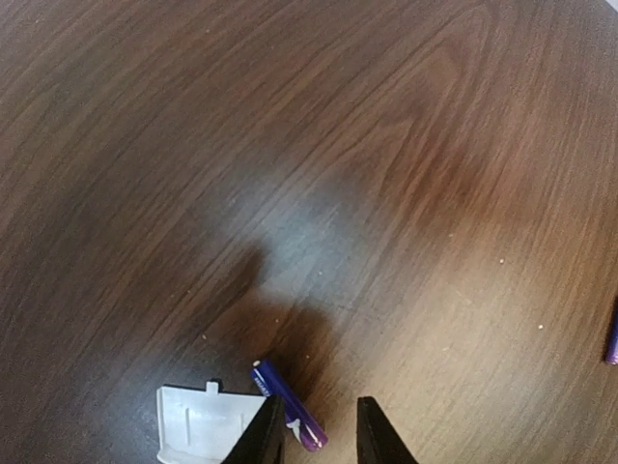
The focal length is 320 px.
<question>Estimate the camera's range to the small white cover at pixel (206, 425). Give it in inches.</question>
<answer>4.6 inches.</answer>
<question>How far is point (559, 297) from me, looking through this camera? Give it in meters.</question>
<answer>0.140 meters.</answer>
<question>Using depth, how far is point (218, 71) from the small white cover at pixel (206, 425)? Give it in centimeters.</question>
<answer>16.6 centimeters.</answer>
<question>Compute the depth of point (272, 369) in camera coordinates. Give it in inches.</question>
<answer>4.8 inches.</answer>
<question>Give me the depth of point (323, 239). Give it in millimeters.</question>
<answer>135 millimeters.</answer>
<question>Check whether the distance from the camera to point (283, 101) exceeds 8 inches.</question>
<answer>Nope.</answer>
